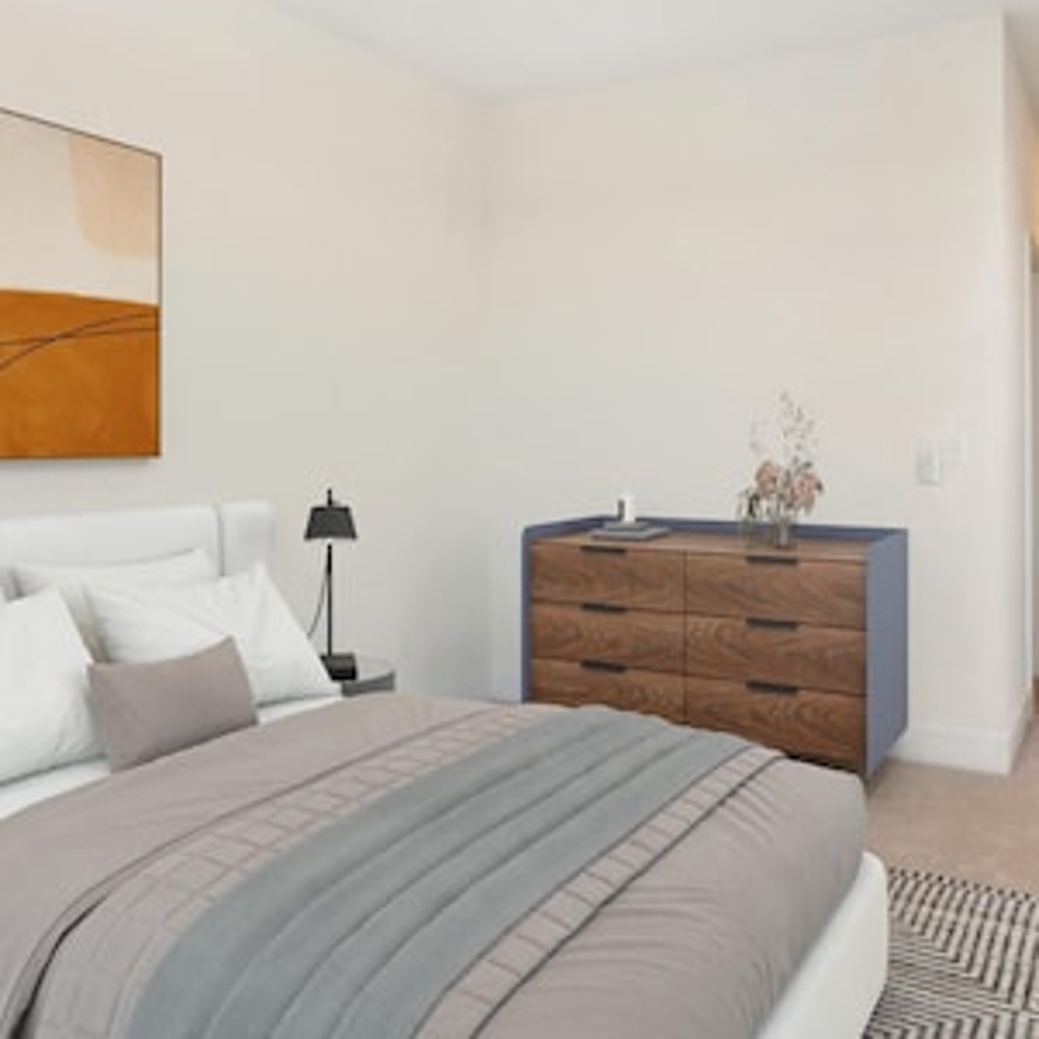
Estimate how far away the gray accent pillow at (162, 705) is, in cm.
220.7
